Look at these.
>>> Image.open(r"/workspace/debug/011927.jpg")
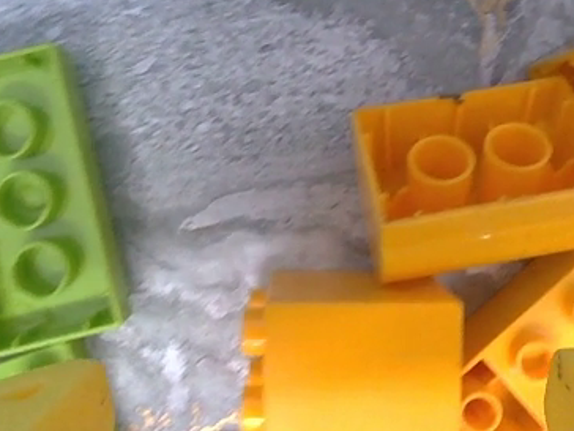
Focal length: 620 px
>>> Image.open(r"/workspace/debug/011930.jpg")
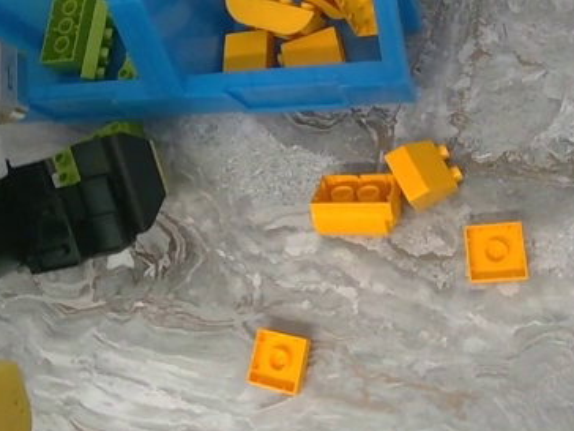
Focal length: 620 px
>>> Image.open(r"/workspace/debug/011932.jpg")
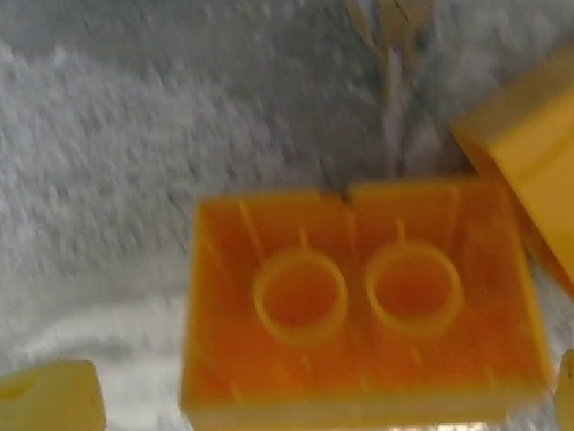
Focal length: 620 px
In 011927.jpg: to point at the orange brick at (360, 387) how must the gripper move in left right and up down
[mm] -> right by 6 / down by 19
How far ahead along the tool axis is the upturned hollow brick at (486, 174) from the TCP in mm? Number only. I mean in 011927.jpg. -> 42
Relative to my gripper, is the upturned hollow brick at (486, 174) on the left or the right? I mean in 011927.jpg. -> right
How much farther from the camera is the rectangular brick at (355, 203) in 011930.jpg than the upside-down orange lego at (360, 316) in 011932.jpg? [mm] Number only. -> 263
